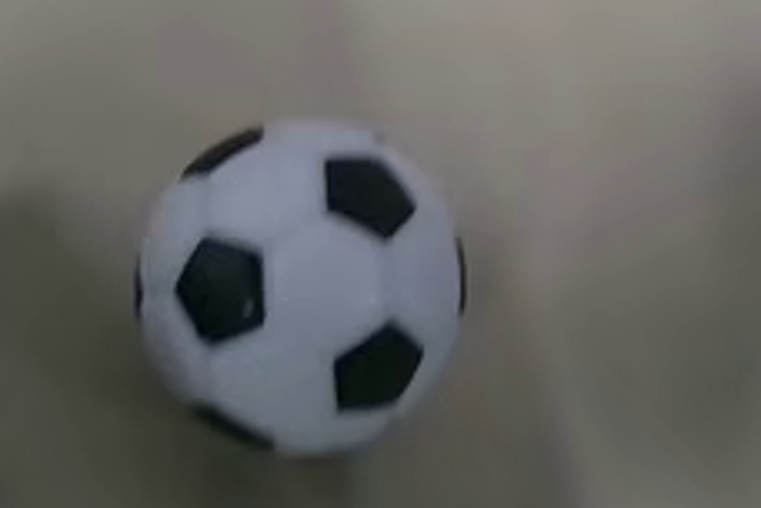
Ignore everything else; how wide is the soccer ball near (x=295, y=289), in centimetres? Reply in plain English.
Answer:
The soccer ball near (x=295, y=289) measures 2.4 centimetres across.
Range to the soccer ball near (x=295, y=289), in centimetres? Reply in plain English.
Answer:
From the viewpoint of this photo, the soccer ball near (x=295, y=289) is 8.8 centimetres away.
